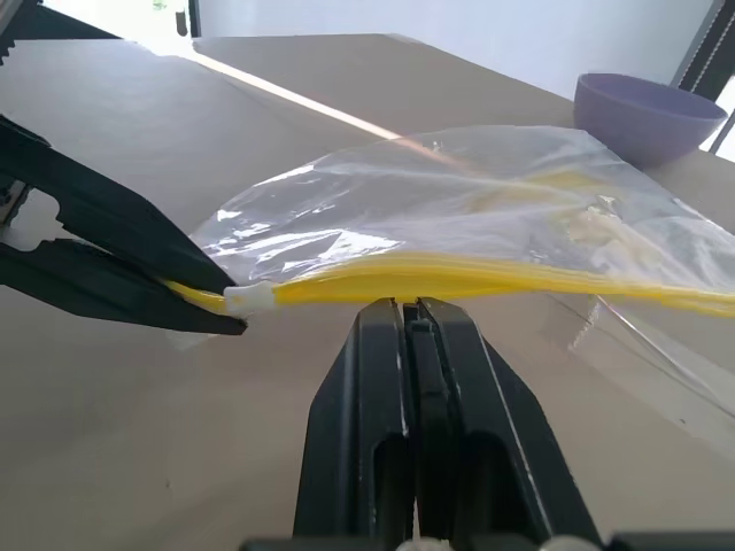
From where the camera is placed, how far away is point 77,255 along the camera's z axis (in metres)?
0.121

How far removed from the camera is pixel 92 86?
39.3cm

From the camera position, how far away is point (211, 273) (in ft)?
0.426

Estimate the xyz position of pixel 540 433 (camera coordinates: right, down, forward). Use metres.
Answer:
(0.024, 0.022, 0.061)

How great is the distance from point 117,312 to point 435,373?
0.309 ft

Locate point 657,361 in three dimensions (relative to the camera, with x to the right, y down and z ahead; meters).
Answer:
(0.140, 0.041, 0.213)

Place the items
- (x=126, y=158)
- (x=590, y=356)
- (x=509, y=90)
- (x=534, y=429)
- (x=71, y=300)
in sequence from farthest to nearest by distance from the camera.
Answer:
(x=509, y=90) > (x=126, y=158) > (x=590, y=356) > (x=71, y=300) > (x=534, y=429)

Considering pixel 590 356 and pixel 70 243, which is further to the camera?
pixel 590 356

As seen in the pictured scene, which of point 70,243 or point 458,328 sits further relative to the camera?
point 70,243

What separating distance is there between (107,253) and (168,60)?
0.452 meters

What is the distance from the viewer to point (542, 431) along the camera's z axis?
0.203 ft

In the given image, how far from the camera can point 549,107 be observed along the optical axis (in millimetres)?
555

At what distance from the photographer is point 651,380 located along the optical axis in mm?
203

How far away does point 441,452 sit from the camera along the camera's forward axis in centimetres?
6.2

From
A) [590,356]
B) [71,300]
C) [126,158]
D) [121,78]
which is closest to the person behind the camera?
[71,300]

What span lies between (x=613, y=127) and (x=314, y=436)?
464mm

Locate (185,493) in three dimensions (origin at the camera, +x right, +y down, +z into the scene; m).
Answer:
(-0.054, 0.066, 0.136)

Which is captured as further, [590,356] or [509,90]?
[509,90]

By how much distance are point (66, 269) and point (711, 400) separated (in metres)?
0.254

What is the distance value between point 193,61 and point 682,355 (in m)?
0.521

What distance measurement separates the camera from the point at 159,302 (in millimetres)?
124

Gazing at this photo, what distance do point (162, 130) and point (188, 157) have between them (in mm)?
55

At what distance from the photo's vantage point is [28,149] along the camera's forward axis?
11.5 cm
